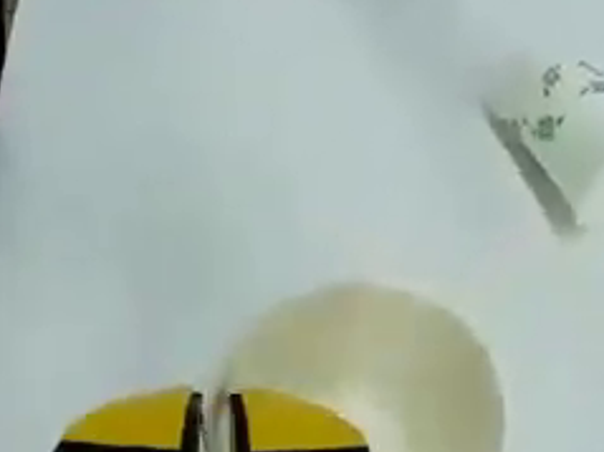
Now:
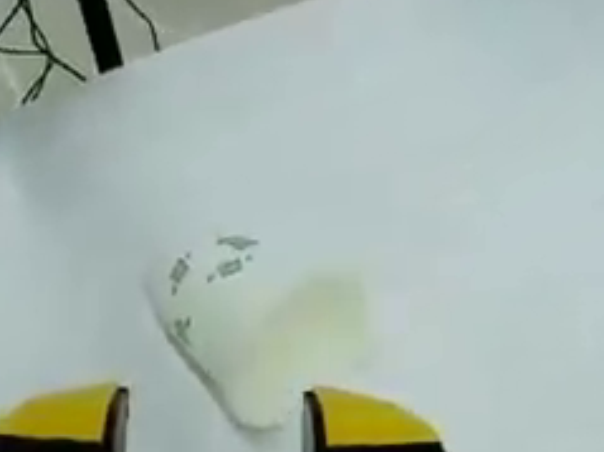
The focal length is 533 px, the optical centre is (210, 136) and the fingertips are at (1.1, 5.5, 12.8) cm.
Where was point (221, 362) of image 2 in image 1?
[582, 160]
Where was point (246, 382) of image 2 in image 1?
[592, 182]
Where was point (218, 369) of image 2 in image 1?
[568, 166]
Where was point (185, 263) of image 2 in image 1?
[556, 72]
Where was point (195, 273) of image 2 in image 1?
[567, 83]
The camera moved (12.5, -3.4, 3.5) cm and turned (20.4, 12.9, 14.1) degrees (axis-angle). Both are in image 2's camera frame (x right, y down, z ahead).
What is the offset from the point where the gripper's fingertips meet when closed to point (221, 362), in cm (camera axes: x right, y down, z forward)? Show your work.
Same point in image 1: (582, 160)
Lens distortion: too large to triangulate
Depth ~ 18.7 cm
Right of the camera ~ 0.4 cm
Down from the camera ~ 8.5 cm
From the fingertips = (right, down, depth) - fingertips = (0.4, 8.5, 18.7) - (1.1, 5.5, 12.8) = (-0.7, 3.0, 5.9) cm
Would closing now pinch that exact spot? no
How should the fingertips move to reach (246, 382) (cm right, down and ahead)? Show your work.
Same point in image 1: (592, 182)
Lens distortion: too large to triangulate
Depth ~ 18.2 cm
Right of the camera ~ 1.3 cm
Down from the camera ~ 9.1 cm
From the fingertips = (right, down, depth) - fingertips = (1.3, 9.1, 18.2) - (1.1, 5.5, 12.8) = (0.2, 3.6, 5.4) cm
Would closing now pinch that exact spot? no
